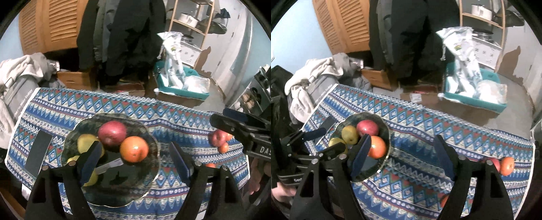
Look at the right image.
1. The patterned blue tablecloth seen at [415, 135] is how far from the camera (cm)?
29.5 centimeters.
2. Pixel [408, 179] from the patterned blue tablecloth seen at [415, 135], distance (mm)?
They're about 129 millimeters apart.
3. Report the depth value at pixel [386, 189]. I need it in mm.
The depth is 211 millimeters.
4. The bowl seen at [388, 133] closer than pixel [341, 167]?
no
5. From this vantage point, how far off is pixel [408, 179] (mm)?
That's 233 millimeters.
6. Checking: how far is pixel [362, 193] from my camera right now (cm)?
It's about 21.7 centimeters away.
